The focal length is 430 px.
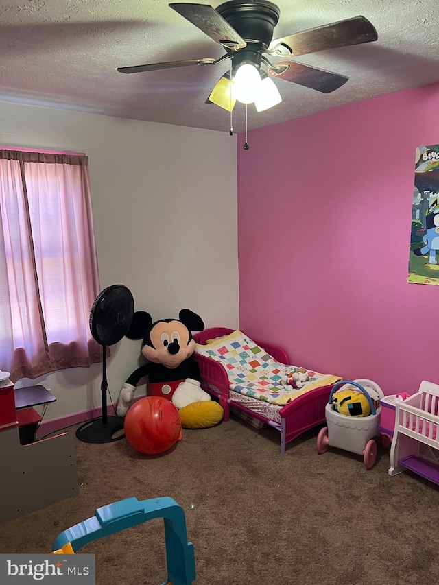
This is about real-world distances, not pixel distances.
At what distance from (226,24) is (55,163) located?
200 cm

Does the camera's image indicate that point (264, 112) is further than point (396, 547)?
Yes

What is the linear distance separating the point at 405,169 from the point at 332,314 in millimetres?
1175

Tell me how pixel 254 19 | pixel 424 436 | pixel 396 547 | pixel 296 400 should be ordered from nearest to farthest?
1. pixel 254 19
2. pixel 396 547
3. pixel 424 436
4. pixel 296 400

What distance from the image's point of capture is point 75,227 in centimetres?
319

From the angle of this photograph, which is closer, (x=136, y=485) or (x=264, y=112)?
(x=136, y=485)

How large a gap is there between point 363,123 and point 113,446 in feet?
9.45

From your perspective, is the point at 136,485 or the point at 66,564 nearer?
the point at 66,564

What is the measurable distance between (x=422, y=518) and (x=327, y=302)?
5.27ft

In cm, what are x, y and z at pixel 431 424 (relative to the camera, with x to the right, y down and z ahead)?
(121, 76, 247)

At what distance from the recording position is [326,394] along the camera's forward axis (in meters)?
3.16

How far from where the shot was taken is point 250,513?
2363mm

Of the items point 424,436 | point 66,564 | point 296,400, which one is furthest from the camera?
point 296,400

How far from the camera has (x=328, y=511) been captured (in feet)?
7.77

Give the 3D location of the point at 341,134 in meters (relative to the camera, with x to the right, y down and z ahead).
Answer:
(0.90, -1.16, 3.17)

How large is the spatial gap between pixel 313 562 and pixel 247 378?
1675 millimetres

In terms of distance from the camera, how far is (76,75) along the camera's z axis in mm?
2395

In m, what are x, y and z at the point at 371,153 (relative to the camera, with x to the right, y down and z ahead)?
(1.06, -0.96, 3.01)

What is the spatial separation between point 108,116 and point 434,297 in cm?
268

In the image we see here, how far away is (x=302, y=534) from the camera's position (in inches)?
86.3

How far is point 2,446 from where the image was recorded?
235 cm

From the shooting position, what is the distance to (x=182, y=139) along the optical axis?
374 centimetres

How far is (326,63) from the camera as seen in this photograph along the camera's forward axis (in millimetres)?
2307
